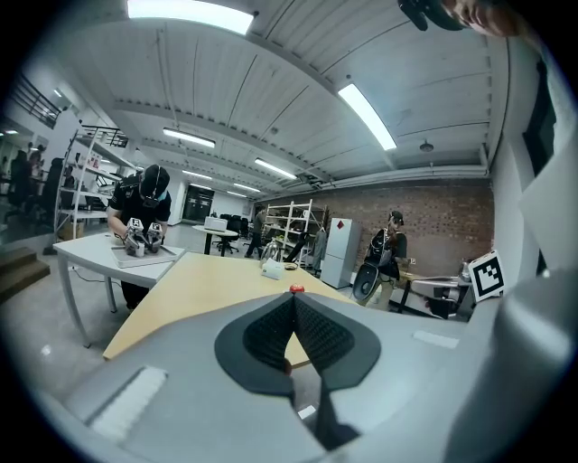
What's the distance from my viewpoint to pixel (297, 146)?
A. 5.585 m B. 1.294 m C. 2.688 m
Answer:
C
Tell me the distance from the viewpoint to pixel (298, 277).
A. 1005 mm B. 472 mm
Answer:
A
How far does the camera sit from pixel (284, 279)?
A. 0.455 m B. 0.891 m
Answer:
B
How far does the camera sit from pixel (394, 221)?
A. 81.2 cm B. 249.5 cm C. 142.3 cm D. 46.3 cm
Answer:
C
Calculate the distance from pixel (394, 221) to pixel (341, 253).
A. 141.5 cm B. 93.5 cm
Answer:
A
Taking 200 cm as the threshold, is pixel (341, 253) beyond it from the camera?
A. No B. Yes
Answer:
B
